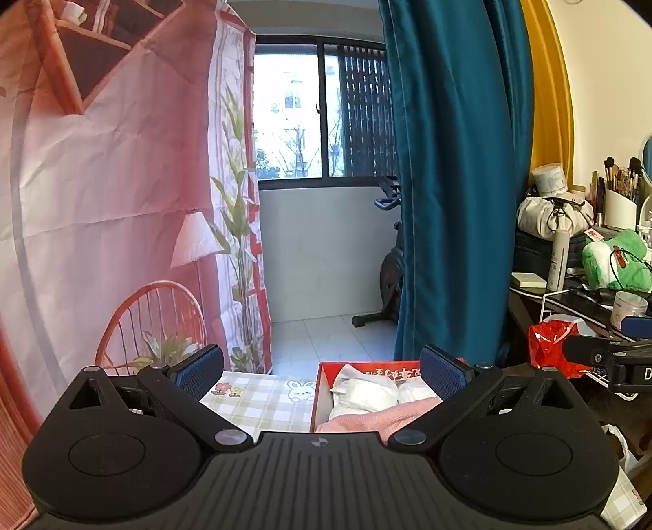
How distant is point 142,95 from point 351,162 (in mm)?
1969

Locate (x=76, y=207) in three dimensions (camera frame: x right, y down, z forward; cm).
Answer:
(-37.6, -10.5, 34.9)

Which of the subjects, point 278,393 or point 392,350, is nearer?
point 278,393

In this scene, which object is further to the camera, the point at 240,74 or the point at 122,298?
the point at 240,74

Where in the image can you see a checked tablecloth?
(261, 400)

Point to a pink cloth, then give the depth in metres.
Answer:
(378, 420), 0.410 metres

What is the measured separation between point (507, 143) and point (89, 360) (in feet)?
2.97

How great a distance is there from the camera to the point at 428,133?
0.59 metres

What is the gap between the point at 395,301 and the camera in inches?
79.47

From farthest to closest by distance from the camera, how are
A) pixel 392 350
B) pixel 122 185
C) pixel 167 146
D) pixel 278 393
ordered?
pixel 392 350 > pixel 278 393 > pixel 167 146 > pixel 122 185

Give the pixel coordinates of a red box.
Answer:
(320, 387)

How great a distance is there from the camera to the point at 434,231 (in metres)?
0.65

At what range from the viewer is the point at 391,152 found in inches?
90.47

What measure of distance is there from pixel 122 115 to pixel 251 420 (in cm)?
66.6

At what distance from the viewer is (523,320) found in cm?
82.6

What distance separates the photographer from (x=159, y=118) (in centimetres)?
52.5

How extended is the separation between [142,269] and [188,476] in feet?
1.91

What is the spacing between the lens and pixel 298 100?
205.2 centimetres

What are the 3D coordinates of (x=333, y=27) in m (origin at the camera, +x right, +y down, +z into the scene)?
(0.098, -1.879, 1.744)

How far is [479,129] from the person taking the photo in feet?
1.73
